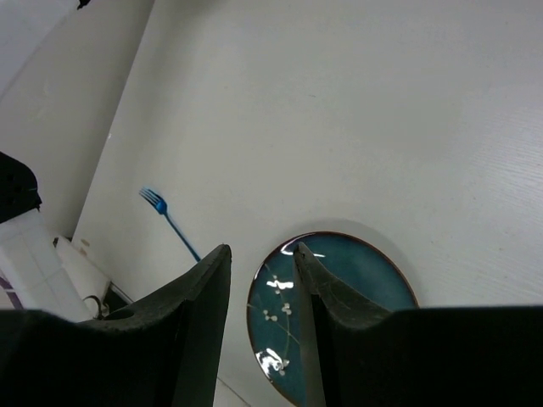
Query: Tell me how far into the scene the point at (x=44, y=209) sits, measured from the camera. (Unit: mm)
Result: 657 mm.
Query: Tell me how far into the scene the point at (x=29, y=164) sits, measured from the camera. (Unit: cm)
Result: 60.0 cm.
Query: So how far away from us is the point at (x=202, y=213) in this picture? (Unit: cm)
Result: 52.6 cm.
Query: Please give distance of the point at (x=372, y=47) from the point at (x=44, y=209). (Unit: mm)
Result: 658 mm.
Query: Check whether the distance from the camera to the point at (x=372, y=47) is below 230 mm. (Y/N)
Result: N.
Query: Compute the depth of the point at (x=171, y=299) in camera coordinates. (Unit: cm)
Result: 8.4 cm.
